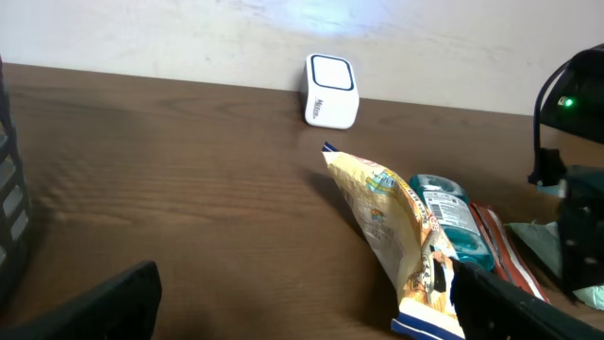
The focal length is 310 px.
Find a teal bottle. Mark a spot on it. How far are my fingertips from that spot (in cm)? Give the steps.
Where the fingertips would meet: at (301, 279), depth ≈ 9.5 cm
Teal bottle: at (444, 196), depth ≈ 36.6 cm
Forward = object depth - fingertip depth = 36.6 - 9.5 = 27.1 cm
Right of the fingertips ≈ 16.8 cm
Down from the fingertips ≈ -0.2 cm
Total distance = √(forward² + right² + down²) = √(27.1² + 16.8² + (-0.2)²) = 31.9 cm
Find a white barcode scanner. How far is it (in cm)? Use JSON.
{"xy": [330, 93], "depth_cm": 49.6}
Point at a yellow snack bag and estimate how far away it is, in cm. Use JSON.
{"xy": [406, 236], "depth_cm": 24.5}
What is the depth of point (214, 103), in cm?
51.2
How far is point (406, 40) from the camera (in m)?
0.616
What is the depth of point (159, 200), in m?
0.317
